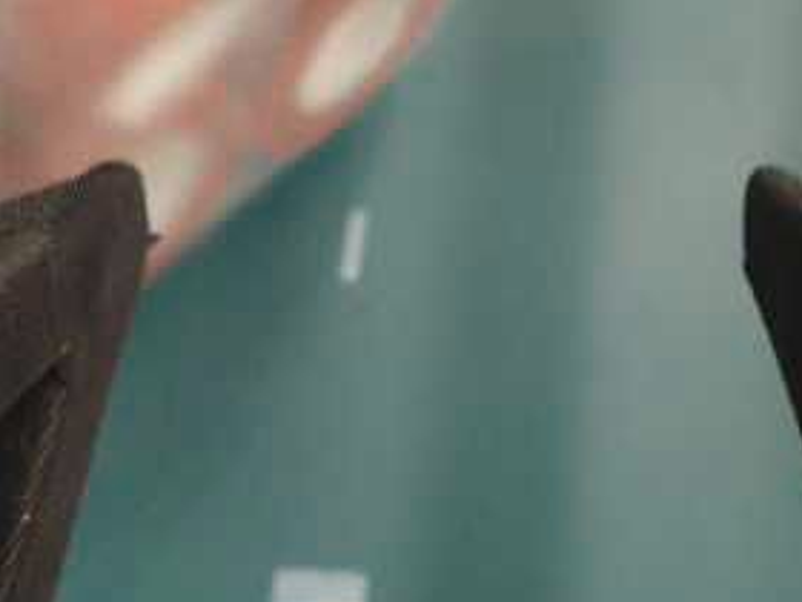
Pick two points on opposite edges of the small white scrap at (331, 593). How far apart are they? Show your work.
True size: about 1.9 cm
Edges: (270, 588), (367, 596)
Size in pixels = sqrt((367 - 270)^2 + (596 - 588)^2) = 97 px
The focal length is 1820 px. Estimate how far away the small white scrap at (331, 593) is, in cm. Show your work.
Distance from the camera = focal length * true size / size in pixels = 1820 * 1.9 / 97 = 35.6 cm
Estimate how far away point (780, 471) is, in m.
0.375
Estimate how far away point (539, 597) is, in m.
0.352
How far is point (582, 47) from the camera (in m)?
0.429
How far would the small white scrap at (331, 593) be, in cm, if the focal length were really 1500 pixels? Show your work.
Distance from the camera = focal length * true size / size in pixels = 1500 * 1.9 / 97 = 29.4 cm
